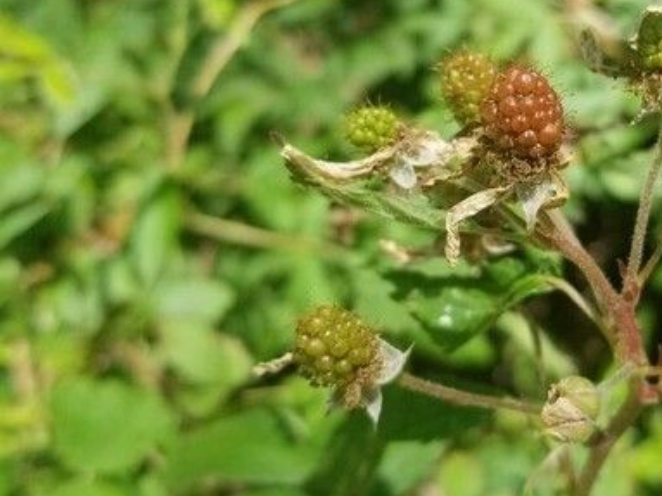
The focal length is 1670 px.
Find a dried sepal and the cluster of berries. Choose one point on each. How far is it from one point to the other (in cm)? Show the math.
Dried sepal: at (386, 163), depth ≈ 17.0 cm
Cluster of berries: at (483, 113), depth ≈ 16.6 cm
Gap in the image plane ≈ 1.1 cm
Depth gap = 17.0 - 16.6 = 0.4 cm
Total distance = √(gap in the image plane² + depth gap²) = √(1.1² + 0.4²) = 1.2 cm
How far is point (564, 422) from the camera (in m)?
0.164
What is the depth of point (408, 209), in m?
0.168
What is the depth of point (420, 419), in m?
0.205
